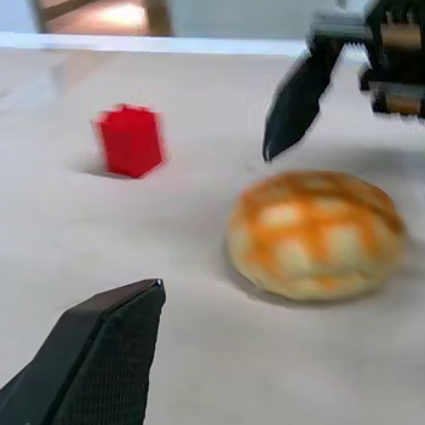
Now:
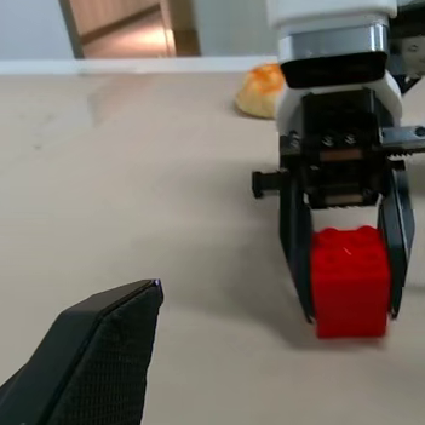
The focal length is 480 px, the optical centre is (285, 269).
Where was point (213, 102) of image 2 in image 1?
[182, 83]
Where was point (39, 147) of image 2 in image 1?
[0, 122]
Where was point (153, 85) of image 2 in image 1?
[120, 63]
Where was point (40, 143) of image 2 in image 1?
[1, 118]
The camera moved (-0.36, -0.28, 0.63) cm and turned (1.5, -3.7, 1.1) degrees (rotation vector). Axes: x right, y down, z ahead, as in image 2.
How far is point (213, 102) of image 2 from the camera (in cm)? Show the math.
Same point in image 1: (182, 83)
Lens distortion: small
Without the rotation = (182, 83) rotated by (-1.5, 3.7, -1.1) degrees = (212, 101)
Disparity in x = 212 - 213 = -1 px, too small to triangulate
Depth by eye: about 49.2 cm
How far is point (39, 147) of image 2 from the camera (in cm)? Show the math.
Same point in image 1: (0, 122)
Lens distortion: too large to triangulate
Depth by eye: about 41.3 cm
